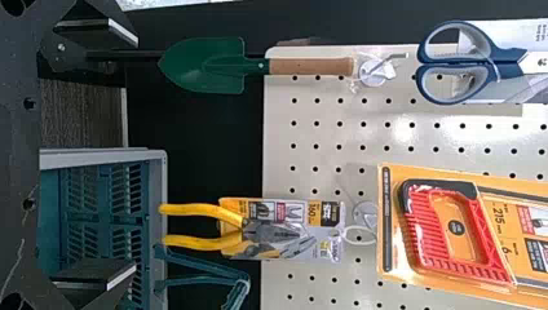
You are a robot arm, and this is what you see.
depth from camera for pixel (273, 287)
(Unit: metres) 0.424
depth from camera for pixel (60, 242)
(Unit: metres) 0.422
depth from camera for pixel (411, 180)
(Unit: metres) 0.326
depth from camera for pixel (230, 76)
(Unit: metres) 0.369
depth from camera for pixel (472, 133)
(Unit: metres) 0.382
